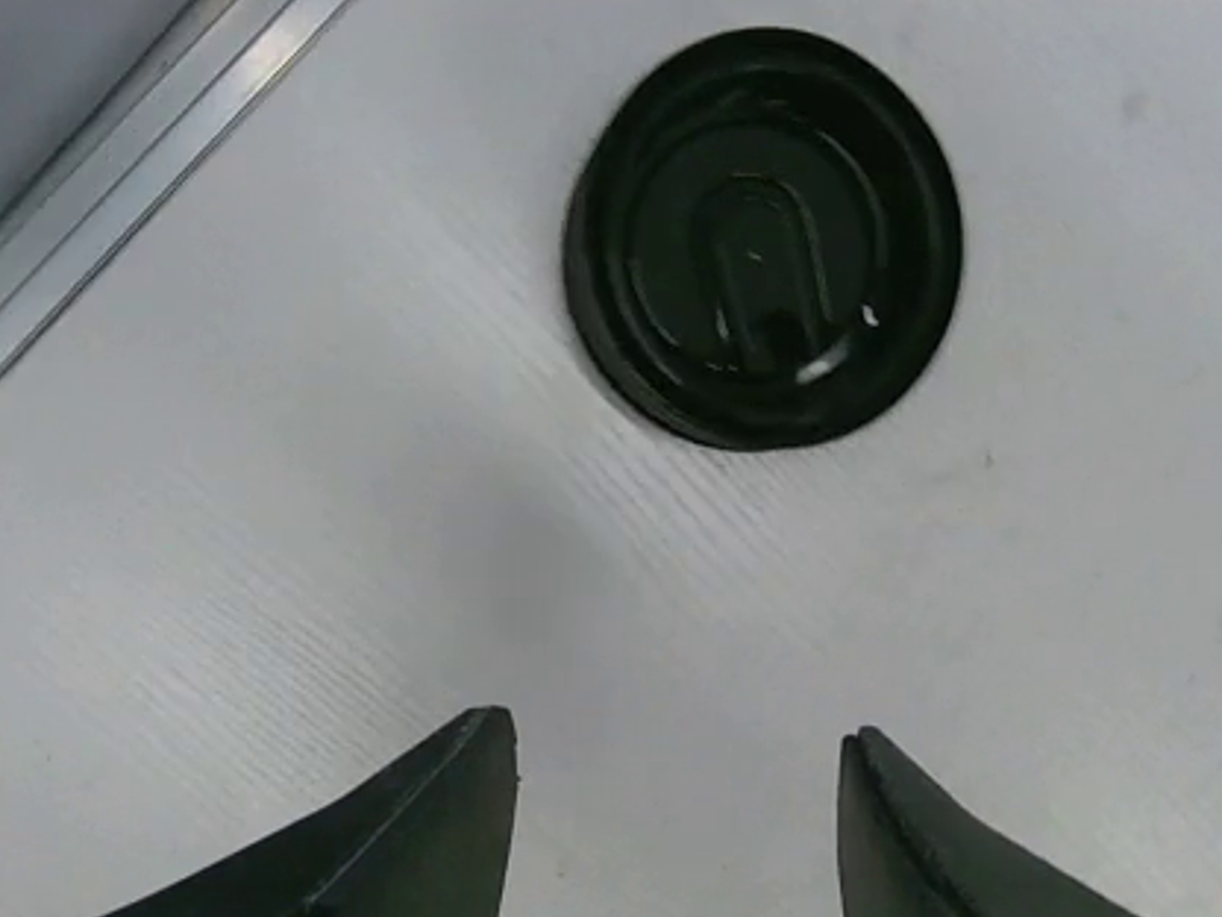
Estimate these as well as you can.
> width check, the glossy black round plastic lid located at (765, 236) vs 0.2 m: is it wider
no
